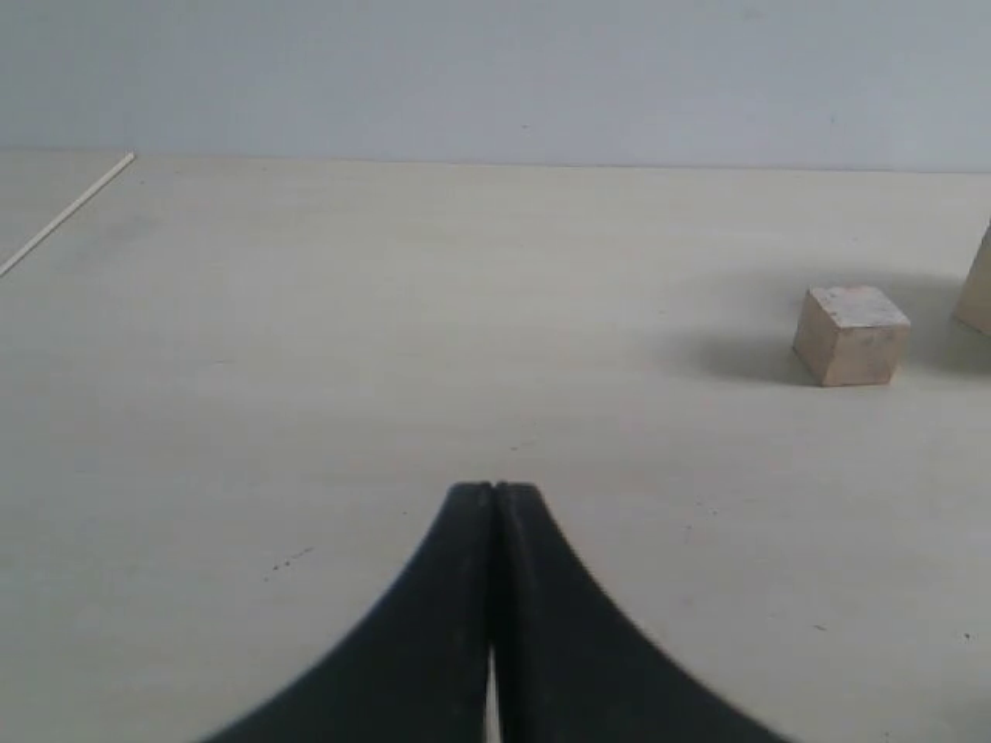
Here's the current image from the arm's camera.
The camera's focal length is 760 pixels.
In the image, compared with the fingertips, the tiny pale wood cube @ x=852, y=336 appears higher.
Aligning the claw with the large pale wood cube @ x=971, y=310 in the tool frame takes 285 millimeters right and 75 millimeters down.
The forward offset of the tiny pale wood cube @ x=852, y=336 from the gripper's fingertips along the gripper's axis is 274 millimeters.
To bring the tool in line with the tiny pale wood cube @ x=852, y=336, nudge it right.
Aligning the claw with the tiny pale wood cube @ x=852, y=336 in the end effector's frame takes 186 millimeters right and 68 millimeters down.
